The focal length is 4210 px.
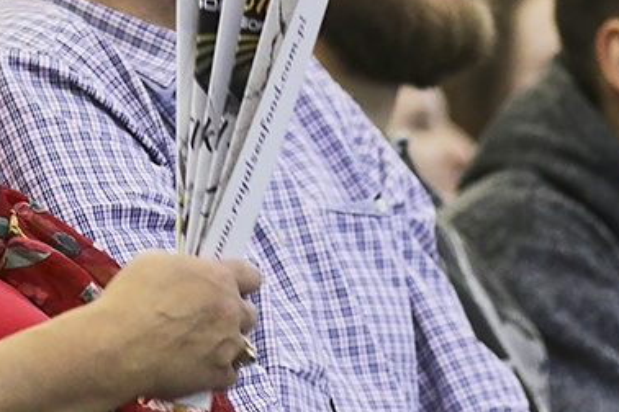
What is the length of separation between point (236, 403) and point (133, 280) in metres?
0.86

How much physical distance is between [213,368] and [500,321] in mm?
2778

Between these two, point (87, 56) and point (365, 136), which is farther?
point (365, 136)

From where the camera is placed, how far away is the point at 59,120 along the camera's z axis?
159 inches

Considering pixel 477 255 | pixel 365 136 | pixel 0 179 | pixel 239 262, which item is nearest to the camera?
pixel 239 262

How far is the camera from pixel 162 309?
119 inches

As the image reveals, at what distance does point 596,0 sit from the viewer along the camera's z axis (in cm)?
695

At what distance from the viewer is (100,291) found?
11.5ft

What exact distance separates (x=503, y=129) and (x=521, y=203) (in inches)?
13.6

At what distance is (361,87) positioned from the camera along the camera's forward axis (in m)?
6.06

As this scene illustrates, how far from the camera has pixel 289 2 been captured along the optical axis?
10.5 ft

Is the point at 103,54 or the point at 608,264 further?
the point at 608,264

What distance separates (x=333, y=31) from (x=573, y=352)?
57cm

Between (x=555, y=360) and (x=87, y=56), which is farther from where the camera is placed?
(x=555, y=360)

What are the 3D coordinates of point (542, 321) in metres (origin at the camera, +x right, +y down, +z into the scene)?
(0.33, 0.17, 6.06)

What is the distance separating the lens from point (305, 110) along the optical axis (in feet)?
16.4

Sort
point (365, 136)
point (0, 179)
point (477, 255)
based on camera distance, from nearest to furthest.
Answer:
1. point (0, 179)
2. point (365, 136)
3. point (477, 255)

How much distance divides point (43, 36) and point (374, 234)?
2.15 feet

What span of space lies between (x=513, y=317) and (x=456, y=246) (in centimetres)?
29

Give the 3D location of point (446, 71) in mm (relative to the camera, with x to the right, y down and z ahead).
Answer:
(200, -197, 6153)

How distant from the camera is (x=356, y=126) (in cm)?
512

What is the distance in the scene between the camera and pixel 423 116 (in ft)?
27.9

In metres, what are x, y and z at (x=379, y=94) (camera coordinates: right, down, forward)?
(0.10, -0.16, 6.09)
